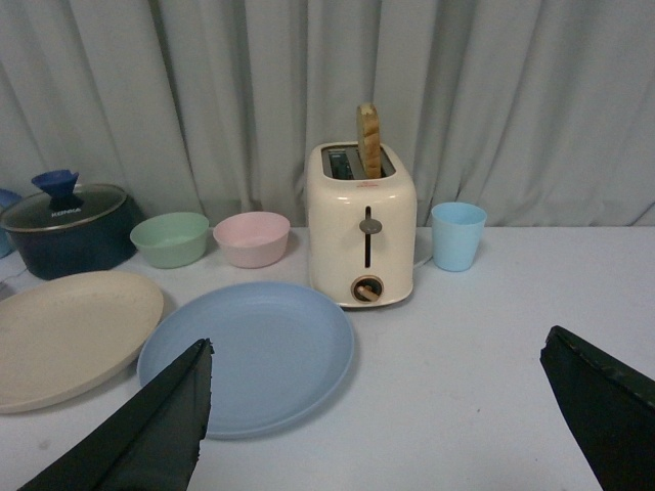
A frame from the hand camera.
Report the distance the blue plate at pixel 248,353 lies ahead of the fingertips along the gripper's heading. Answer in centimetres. 26.0
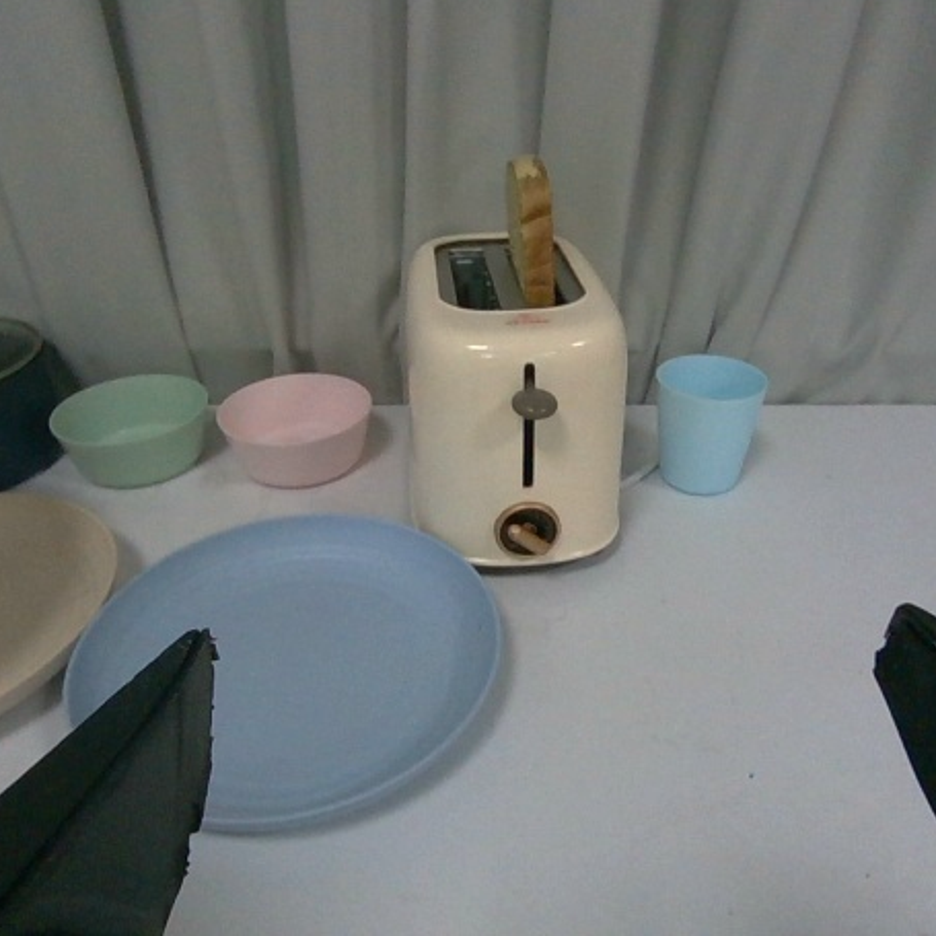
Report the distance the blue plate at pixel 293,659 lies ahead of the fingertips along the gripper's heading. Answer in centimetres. 25.9
